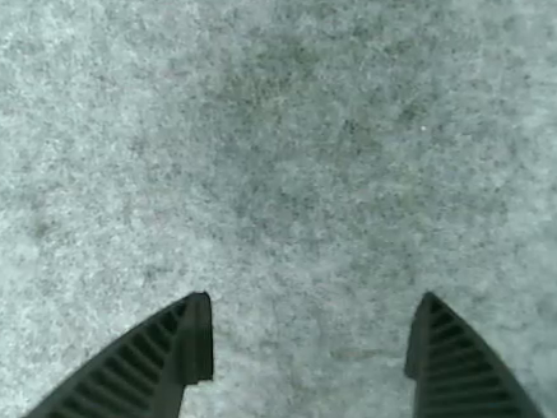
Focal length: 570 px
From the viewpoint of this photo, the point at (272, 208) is 15 cm away.
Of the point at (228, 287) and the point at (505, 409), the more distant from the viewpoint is the point at (228, 287).
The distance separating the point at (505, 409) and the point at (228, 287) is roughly 8 cm.
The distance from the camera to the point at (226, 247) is 16 cm.
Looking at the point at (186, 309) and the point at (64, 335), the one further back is the point at (64, 335).
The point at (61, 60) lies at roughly 15 cm from the camera.
